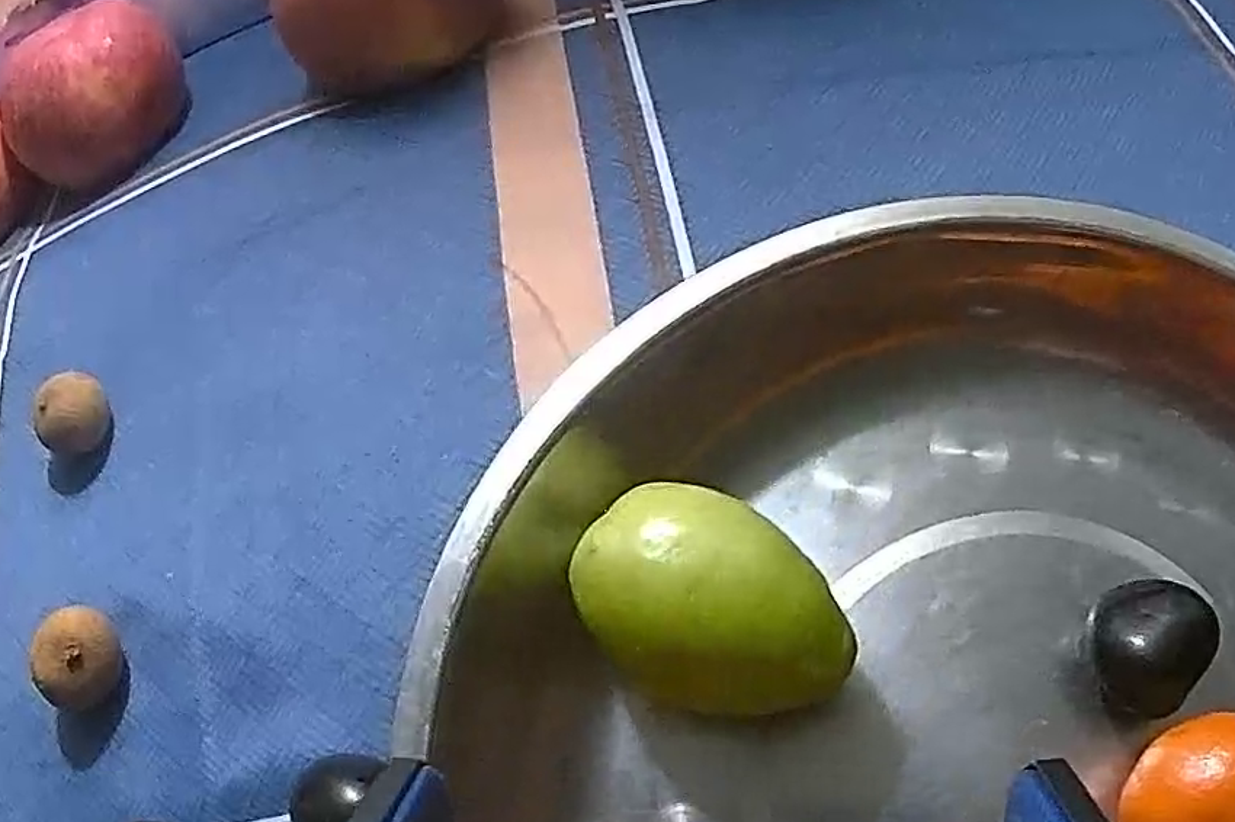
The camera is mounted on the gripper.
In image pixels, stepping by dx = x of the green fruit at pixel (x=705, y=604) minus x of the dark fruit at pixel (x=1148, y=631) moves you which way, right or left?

left

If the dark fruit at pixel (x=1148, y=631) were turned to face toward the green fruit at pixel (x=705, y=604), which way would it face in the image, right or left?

left

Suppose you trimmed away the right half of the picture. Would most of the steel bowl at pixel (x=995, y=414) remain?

no

